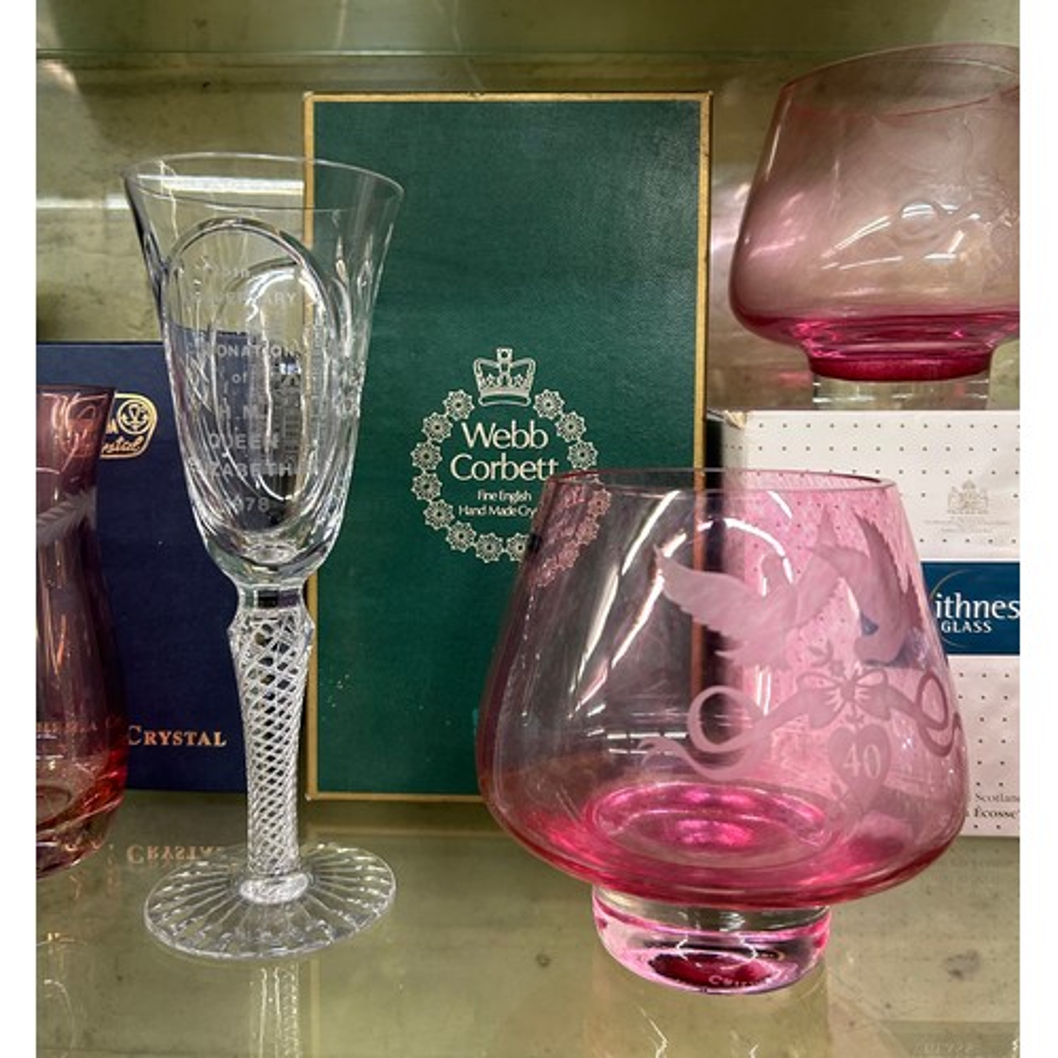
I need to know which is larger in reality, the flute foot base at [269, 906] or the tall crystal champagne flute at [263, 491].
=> the tall crystal champagne flute
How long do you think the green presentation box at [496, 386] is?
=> 244 mm
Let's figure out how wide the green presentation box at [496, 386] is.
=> 113 mm
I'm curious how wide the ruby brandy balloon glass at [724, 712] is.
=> 129 mm
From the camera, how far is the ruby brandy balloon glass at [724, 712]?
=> 459 mm
